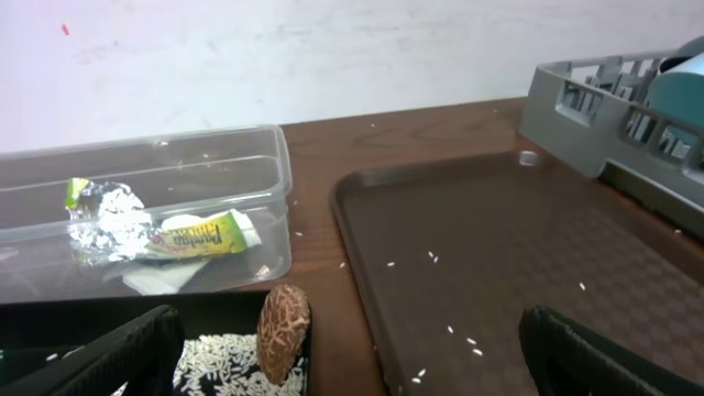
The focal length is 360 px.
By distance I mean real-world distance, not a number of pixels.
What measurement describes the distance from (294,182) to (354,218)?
0.11m

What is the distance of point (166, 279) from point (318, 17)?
42.4cm

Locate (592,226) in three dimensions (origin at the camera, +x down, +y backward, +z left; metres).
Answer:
(0.029, -0.367, -0.246)

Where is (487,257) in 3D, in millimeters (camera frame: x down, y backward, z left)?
(55, -333, -124)

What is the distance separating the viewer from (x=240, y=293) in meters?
0.26

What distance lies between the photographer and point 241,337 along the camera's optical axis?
267 mm

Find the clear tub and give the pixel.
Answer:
(279, 188)

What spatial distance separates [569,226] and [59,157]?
1.645ft

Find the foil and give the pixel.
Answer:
(105, 215)

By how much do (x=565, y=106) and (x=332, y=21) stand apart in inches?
13.81

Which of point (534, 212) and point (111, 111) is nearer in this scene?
point (534, 212)

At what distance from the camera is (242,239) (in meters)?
0.27

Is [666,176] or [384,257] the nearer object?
[384,257]

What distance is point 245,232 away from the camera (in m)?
0.27

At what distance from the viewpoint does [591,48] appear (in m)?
0.67

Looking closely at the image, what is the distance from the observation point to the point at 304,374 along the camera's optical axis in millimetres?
239

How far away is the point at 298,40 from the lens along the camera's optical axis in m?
0.54

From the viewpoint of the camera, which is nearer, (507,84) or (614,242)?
(614,242)

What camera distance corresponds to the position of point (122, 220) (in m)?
0.24
